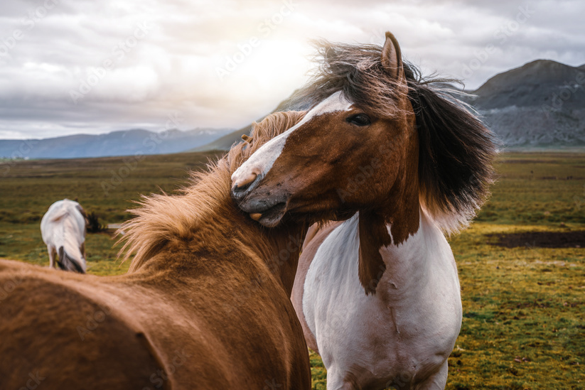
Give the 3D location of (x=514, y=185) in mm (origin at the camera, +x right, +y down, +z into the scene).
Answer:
(23878, -1025, 41024)

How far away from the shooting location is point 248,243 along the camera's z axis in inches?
81.4

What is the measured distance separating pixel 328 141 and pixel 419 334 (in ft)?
5.23

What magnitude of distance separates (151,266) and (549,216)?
2492 centimetres

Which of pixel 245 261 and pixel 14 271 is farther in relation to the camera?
pixel 245 261

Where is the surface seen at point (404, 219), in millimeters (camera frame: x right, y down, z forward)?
(751, 165, 2581)

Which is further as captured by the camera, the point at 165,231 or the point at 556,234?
the point at 556,234

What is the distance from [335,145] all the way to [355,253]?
1.17m

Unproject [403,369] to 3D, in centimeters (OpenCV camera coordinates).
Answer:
(80, 126, 282)

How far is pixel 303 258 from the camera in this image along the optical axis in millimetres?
4165

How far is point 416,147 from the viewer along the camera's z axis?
2.58m

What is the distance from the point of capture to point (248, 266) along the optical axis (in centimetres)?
194

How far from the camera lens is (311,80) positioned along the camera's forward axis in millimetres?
2608

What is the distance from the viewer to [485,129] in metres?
2.79

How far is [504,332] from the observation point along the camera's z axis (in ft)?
24.5

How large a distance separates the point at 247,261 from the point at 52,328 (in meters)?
0.99

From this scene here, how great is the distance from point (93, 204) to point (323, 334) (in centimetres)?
3276

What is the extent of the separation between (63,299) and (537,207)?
29649 millimetres

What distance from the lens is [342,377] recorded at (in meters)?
2.95

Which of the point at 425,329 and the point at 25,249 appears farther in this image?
the point at 25,249

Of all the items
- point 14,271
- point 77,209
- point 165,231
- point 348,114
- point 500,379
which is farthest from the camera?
point 77,209

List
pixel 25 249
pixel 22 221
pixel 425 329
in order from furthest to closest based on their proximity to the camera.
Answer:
1. pixel 22 221
2. pixel 25 249
3. pixel 425 329

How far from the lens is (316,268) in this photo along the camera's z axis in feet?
11.8
